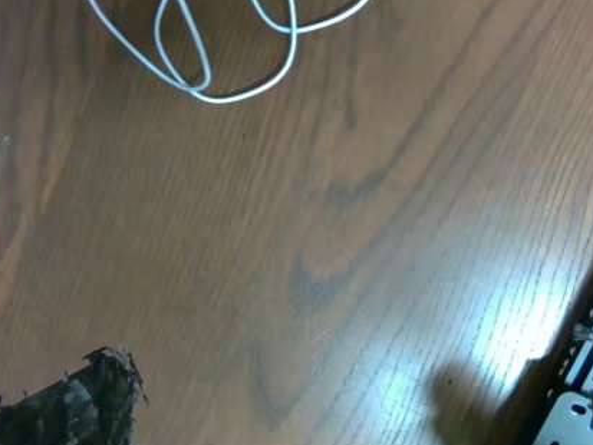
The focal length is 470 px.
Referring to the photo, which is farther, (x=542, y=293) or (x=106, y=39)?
(x=106, y=39)

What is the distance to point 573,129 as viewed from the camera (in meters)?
0.304

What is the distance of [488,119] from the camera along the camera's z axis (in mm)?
311

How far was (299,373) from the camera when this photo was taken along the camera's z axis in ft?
1.137

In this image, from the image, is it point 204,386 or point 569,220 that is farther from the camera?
point 204,386

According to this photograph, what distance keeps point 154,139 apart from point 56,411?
0.286 metres

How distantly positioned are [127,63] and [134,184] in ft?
0.275

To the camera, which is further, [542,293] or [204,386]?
[204,386]

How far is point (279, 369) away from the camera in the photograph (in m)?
0.348

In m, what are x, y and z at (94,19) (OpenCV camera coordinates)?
(-0.139, -0.141, 0.342)

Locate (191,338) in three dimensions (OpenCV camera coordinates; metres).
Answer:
(-0.076, 0.086, 0.355)

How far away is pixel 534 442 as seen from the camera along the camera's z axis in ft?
0.983

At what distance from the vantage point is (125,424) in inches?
3.93

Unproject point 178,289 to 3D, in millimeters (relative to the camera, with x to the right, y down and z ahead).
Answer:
(-85, 49, 352)

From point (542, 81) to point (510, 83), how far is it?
22 millimetres

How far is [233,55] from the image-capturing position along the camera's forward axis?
13.03 inches

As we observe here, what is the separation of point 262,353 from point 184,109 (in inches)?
7.25

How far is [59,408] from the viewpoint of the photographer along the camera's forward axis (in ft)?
0.261

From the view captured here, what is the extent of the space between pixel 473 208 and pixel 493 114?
0.067 m

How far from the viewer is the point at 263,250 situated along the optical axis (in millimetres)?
341

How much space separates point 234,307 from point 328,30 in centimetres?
20.7
